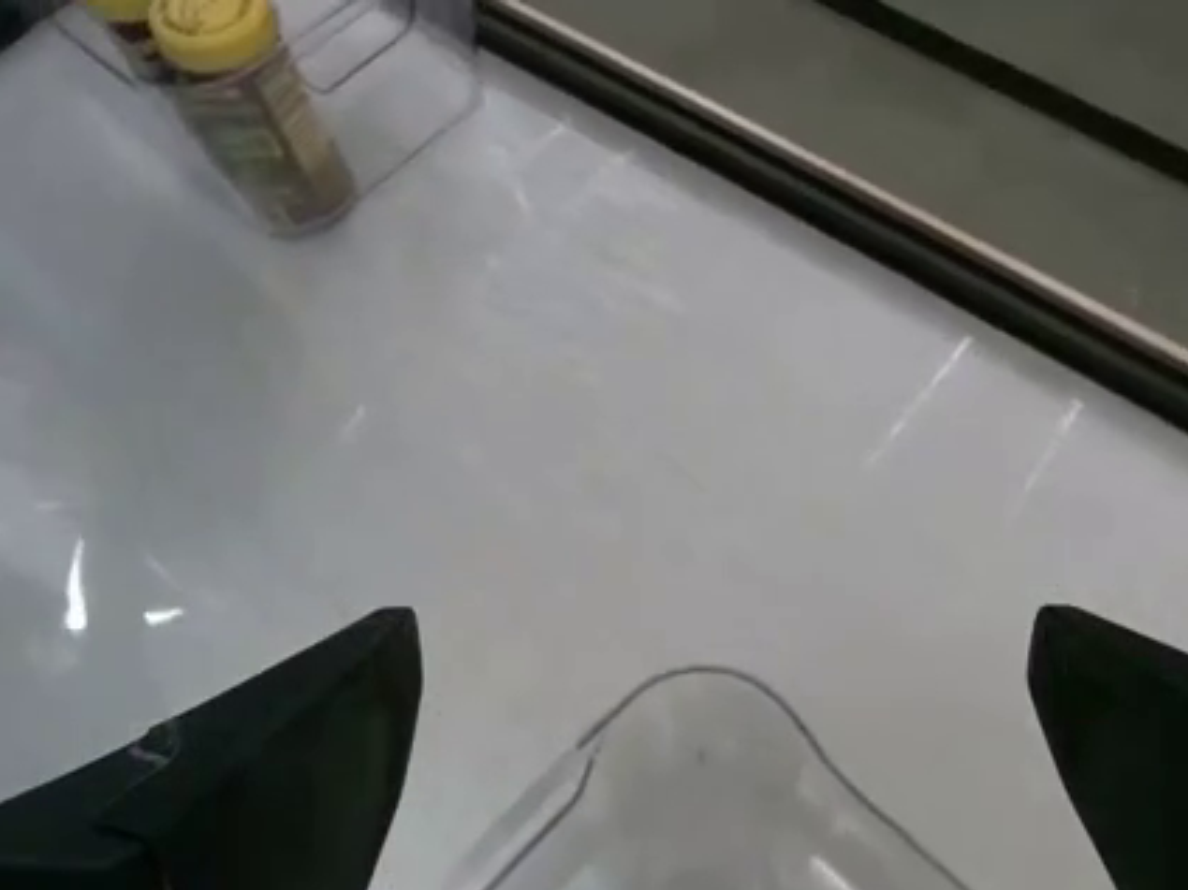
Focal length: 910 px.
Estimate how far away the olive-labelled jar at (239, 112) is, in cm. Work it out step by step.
Real size ≈ 5.4 cm
Endpoints: (196, 133), (303, 83)
Apparent size = √((303 − 196)² + (133 − 83)²) = 118 px
Depth = focal length × real size ÷ apparent size = 910 × 5.4 ÷ 118 = 41.6 cm
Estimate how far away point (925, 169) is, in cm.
152.1
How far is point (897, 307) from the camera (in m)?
0.434
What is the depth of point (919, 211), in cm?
44.4
